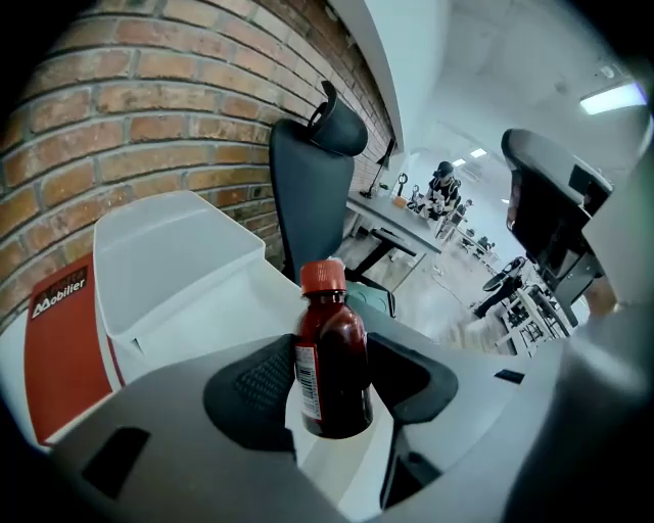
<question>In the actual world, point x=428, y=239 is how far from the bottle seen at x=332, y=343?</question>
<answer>roughly 1083 mm</answer>
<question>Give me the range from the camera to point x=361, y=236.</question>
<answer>roughly 2343 mm</answer>
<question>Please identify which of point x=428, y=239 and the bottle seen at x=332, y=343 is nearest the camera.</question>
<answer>the bottle seen at x=332, y=343</answer>
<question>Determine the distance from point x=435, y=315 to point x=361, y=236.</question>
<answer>roughly 1497 mm</answer>
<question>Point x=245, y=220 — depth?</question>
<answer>roughly 466 mm</answer>
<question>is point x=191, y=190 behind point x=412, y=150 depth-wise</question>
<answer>no</answer>
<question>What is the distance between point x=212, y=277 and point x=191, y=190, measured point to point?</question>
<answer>roughly 290 mm</answer>
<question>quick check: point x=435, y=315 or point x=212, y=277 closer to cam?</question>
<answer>point x=212, y=277</answer>
